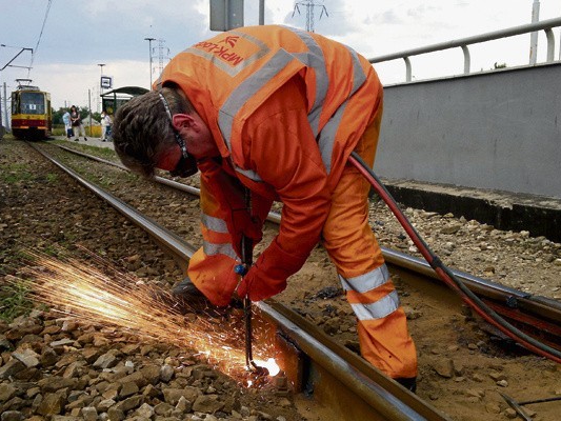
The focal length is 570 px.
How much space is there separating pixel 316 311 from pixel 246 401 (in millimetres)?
1206

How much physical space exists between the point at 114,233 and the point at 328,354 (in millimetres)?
3801

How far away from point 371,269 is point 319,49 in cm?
99

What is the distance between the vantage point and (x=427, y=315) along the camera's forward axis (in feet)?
11.9

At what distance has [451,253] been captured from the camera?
16.1 feet

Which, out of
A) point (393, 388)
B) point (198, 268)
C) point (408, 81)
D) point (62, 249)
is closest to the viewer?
point (393, 388)

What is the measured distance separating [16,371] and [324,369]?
4.49 feet

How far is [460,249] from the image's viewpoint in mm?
5002

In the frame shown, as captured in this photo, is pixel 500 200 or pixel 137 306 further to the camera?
pixel 500 200

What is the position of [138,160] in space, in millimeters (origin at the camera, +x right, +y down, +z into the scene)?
(-606, -213, 2421)

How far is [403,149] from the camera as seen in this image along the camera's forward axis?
789 cm

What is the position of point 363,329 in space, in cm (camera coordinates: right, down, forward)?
(37, 53, 251)

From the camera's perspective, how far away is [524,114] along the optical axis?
18.9 feet

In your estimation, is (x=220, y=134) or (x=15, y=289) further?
(x=15, y=289)

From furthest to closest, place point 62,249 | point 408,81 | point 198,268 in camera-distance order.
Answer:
point 408,81 → point 62,249 → point 198,268

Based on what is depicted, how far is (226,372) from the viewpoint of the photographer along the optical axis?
287 centimetres

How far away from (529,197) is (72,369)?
4607 mm

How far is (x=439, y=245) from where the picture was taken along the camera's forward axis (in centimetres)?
513

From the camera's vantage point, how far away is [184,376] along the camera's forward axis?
263 cm

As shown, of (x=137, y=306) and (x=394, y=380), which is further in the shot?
(x=137, y=306)

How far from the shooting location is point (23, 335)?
294cm

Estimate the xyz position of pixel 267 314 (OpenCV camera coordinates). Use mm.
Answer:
(-66, 541, 2967)

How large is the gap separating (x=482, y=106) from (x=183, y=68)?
189 inches
